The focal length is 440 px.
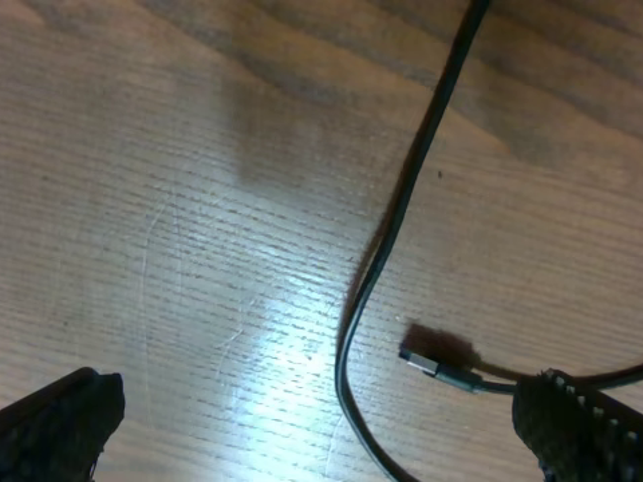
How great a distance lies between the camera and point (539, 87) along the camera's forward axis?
0.477 ft

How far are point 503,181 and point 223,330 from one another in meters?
0.12

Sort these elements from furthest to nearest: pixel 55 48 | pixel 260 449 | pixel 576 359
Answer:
pixel 260 449 → pixel 576 359 → pixel 55 48

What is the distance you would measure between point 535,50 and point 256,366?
0.520 ft

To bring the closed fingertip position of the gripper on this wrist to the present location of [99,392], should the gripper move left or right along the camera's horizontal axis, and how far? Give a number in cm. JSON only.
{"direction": "left", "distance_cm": 4.6}

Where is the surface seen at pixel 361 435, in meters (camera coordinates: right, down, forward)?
(0.018, 0.088, 0.196)

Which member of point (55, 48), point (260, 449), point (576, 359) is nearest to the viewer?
point (55, 48)

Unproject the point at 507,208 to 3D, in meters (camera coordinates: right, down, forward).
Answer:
(0.069, -0.012, 0.160)

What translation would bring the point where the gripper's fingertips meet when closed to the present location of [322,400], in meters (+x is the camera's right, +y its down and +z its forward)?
(0.001, 0.037, 0.098)

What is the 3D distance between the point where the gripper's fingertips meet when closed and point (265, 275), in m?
0.08

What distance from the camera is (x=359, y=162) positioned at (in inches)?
6.11

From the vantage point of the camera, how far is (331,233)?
0.540 feet

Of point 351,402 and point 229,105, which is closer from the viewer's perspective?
point 229,105

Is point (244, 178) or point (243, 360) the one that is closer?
point (244, 178)

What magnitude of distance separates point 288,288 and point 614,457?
12.1 cm

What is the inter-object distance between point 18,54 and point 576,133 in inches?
7.54

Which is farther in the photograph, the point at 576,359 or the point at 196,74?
the point at 576,359

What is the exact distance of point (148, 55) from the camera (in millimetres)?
143

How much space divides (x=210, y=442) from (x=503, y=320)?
0.14m

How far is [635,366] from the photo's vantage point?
0.608ft

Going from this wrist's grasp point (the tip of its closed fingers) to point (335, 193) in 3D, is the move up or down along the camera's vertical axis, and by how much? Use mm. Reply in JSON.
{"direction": "up", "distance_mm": 51}

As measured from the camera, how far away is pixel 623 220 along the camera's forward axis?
16.2 centimetres

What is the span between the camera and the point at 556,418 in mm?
85

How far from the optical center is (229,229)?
0.17 meters

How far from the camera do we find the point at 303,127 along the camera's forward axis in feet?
0.49

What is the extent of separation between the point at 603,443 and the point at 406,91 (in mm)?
114

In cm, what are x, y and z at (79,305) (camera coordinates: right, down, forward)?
(-9.9, 2.7, 17.7)
